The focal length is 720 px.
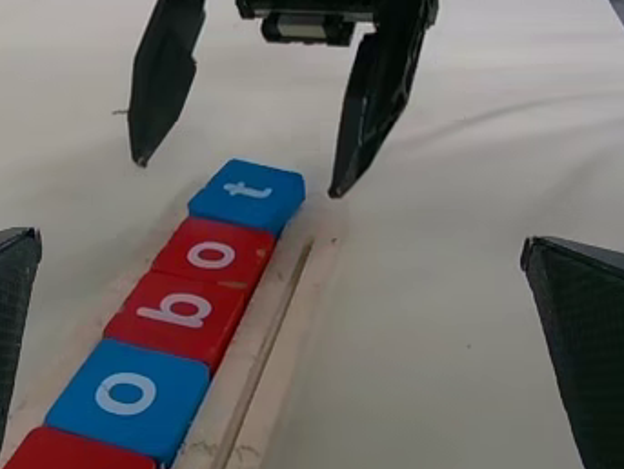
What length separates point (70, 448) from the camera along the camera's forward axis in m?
0.16

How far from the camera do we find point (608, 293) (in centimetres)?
8.6

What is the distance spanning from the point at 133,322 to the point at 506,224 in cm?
15.4

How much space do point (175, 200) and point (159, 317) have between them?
0.09 metres

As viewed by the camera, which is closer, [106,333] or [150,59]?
[106,333]

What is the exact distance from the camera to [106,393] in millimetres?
176

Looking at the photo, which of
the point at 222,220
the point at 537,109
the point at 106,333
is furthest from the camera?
the point at 537,109

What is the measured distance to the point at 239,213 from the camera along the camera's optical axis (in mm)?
252

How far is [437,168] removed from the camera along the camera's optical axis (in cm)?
32.1

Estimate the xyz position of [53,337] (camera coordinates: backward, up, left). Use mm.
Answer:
(-211, -31, 78)

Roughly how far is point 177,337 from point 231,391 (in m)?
0.02

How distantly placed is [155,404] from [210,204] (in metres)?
0.10

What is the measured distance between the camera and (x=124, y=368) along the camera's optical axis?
0.18 metres

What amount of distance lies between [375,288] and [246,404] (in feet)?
0.24

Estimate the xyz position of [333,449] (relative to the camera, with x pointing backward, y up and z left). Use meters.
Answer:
(-0.185, -0.055, -0.005)

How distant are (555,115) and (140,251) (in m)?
0.23

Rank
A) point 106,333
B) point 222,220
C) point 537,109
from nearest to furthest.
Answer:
1. point 106,333
2. point 222,220
3. point 537,109

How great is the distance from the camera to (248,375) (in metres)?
0.20

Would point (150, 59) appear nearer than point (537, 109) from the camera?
Yes

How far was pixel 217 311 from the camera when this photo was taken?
0.685 ft

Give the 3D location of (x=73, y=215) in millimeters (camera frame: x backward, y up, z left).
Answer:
(-268, 7, 92)

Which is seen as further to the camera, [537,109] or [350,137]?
[537,109]

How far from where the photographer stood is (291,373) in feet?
0.67
